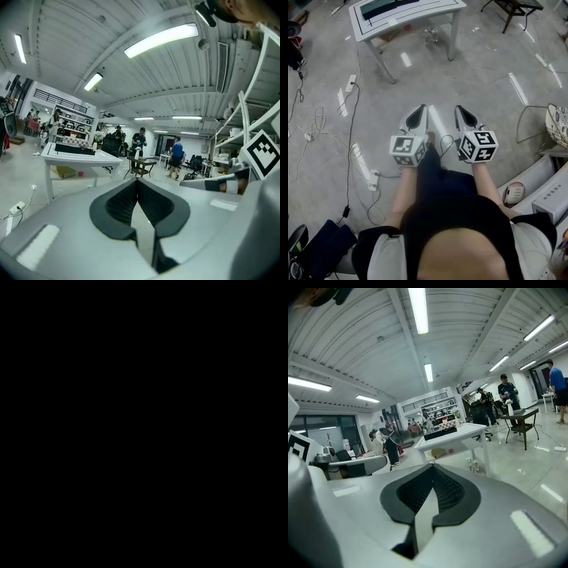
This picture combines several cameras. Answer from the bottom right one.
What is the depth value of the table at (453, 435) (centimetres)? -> 84.6
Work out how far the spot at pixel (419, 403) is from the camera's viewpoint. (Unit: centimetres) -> 480.8
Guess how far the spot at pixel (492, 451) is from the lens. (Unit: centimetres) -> 146.4
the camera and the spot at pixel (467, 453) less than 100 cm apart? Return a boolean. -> False
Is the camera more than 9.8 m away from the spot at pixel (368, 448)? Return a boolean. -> False
